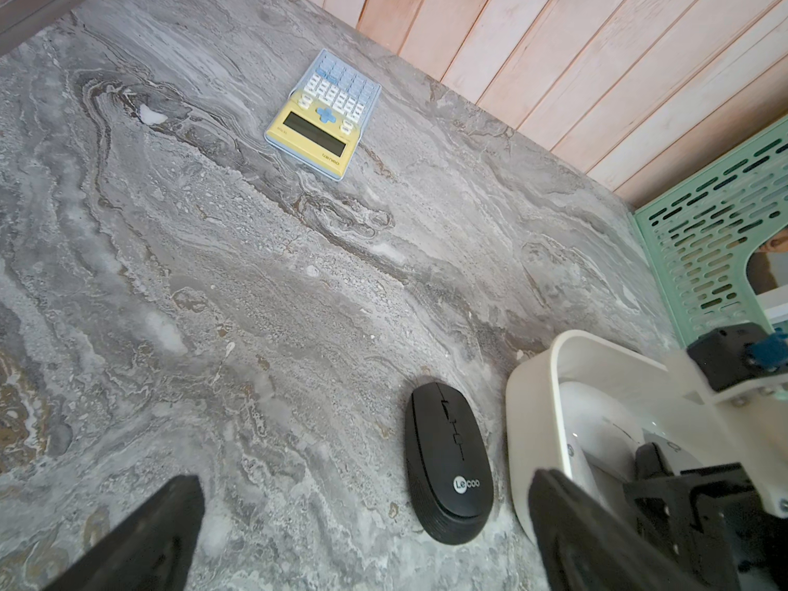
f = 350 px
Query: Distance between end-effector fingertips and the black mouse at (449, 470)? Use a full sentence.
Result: From the end effector fingertips to the black mouse at (449, 470) it is 15.6 centimetres.
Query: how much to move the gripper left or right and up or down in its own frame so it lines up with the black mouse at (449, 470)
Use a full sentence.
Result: Aligning the claw with the black mouse at (449, 470) in the gripper frame takes 5.4 centimetres to the right and 11.5 centimetres down.
